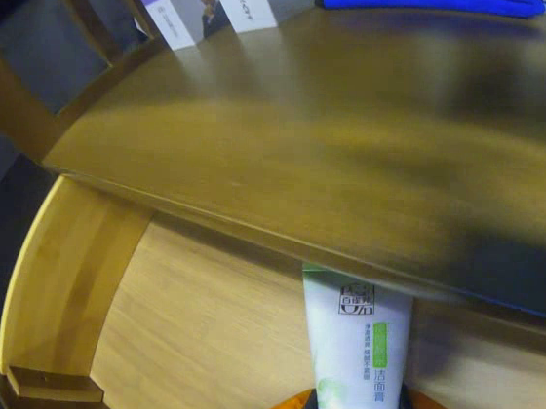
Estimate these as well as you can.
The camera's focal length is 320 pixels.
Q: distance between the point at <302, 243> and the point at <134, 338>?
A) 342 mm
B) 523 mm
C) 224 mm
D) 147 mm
C
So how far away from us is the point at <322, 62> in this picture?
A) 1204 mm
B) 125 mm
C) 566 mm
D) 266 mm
B
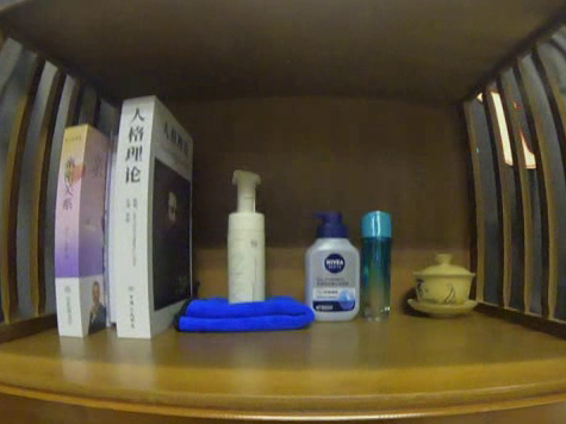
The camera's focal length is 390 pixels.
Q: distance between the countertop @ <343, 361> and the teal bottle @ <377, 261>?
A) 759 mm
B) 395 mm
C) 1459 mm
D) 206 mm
D
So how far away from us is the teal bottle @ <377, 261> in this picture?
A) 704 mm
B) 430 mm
B
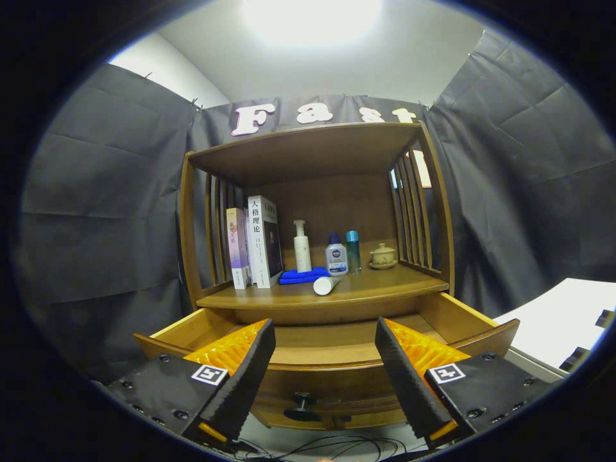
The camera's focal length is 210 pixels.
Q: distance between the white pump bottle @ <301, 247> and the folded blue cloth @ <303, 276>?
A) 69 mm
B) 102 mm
B
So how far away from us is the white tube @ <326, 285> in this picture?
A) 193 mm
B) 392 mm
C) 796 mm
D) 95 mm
B
